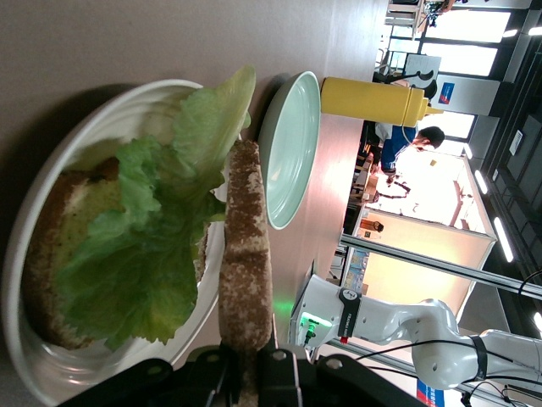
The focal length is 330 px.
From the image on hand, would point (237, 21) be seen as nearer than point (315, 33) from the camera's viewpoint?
Yes

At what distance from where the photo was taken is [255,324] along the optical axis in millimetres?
119

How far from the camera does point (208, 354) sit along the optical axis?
119 millimetres

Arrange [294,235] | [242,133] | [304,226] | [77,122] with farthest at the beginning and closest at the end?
[304,226] → [294,235] → [242,133] → [77,122]

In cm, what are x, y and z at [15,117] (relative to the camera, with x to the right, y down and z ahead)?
(-10.5, -3.6, 13.2)

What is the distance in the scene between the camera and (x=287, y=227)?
57.5 cm

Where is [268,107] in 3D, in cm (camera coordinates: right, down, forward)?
(-0.5, -10.7, 35.2)

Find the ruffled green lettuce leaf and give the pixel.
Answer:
[145,255]

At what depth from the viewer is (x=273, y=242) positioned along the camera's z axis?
0.523 metres

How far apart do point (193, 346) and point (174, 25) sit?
0.947ft

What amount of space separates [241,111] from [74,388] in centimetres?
18.3

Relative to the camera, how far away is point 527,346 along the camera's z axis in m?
0.726

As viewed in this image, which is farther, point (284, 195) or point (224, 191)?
point (284, 195)

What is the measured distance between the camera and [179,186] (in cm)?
19.2

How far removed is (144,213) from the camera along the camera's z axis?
0.155 metres

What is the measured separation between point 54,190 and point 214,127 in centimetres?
9.4

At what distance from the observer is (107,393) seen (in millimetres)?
97

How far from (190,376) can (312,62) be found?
476 millimetres
